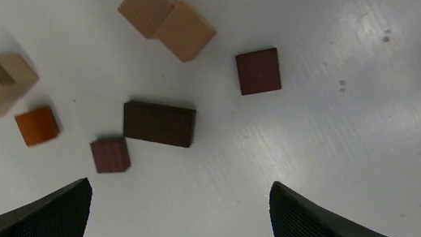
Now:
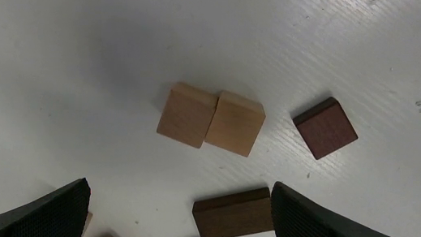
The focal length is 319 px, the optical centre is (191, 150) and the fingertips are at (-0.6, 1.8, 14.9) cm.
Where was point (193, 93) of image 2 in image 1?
out of view
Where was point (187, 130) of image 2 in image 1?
[143, 18]
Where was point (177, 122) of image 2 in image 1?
[137, 7]
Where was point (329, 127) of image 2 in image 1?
[261, 70]
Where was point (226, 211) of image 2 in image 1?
[152, 113]
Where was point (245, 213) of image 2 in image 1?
[167, 120]
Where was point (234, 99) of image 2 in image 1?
[191, 8]
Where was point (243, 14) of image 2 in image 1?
out of view
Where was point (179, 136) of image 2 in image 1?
[135, 22]
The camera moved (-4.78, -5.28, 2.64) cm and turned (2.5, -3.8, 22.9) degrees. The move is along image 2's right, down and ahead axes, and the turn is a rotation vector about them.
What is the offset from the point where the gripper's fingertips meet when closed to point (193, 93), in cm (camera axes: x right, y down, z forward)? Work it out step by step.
Match in image 1: out of view, so can't triangulate
Depth by eye ≈ 20.1 cm
Right of the camera = (x − centre x) × depth ÷ focal length = (193 − 191) × 20.1 ÷ 319 = 0.1 cm
Down from the camera = (y − centre y) × depth ÷ focal length = (93 − 150) × 20.1 ÷ 319 = -3.6 cm
Offset = (right, down, depth) − fingertips = (0.1, -3.6, 20.1) − (-0.6, 1.8, 14.9) = (0.7, -5.4, 5.2) cm
Between the fingers? no
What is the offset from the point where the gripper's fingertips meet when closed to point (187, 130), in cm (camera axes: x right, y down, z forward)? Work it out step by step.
Match in image 1: (143, 18)
Lens distortion: small
Without the rotation = (143, 18) rotated by (-2.5, 3.8, -22.9) degrees = (121, 59)
Disparity in y = 59 − 130 = -71 px
Pixels from centre = 59 − 150 = -91 px
Depth = (focal length × move down − pixels from centre × move ahead) ÷ disparity = (319 × (-5.28) − (-91) × 2.64) ÷ (-71) = (-1684.32 − (-240.24)) ÷ (-71) = -1444.08 ÷ (-71) = 20.3 cm
Right of the camera = (x − centre x) × depth ÷ focal length = (187 − 191) × 20.3 ÷ 319 = -0.3 cm
Down from the camera = (y − centre y) × depth ÷ focal length = (130 − 150) × 20.3 ÷ 319 = -1.3 cm
Offset = (right, down, depth) − fingertips = (-0.3, -1.3, 20.3) − (-0.6, 1.8, 14.9) = (0.3, -3.1, 5.4) cm
Between the fingers? no
